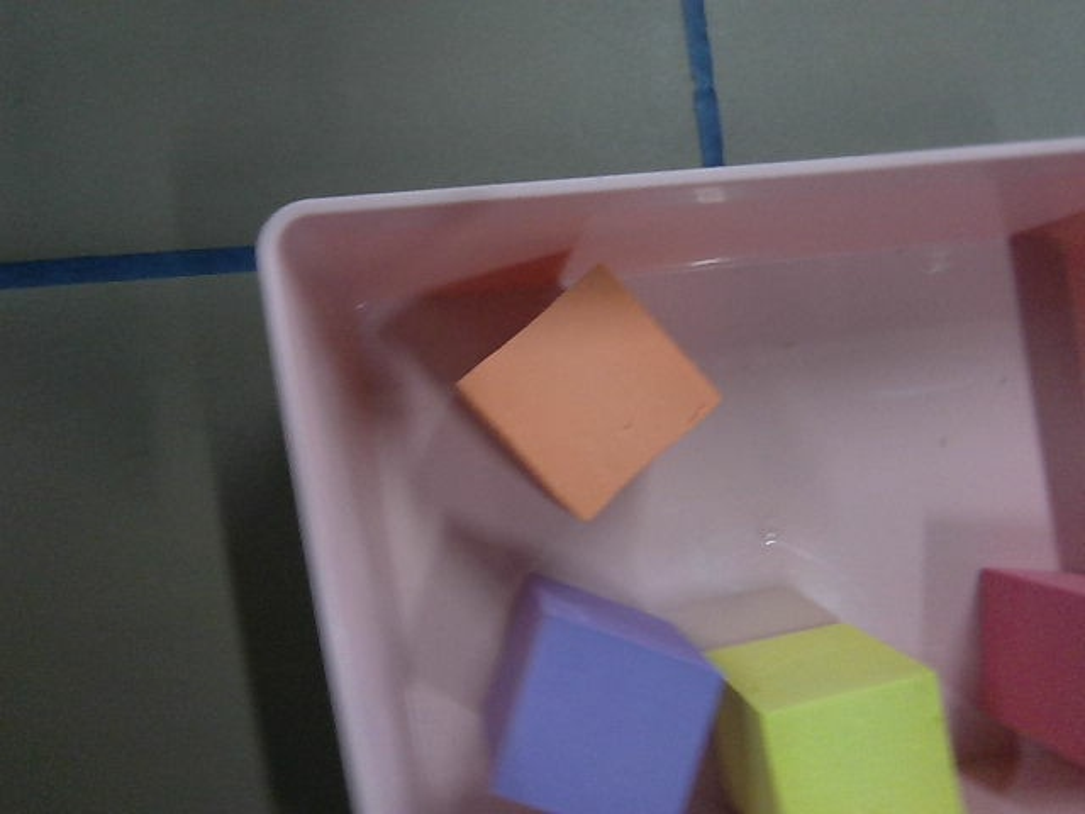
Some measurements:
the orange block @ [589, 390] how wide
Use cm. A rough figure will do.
Approx. 7 cm
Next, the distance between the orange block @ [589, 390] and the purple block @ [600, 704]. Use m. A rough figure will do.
Approx. 0.10 m
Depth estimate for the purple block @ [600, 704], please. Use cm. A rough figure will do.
Approx. 25 cm
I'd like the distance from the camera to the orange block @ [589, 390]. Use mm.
Approx. 262 mm
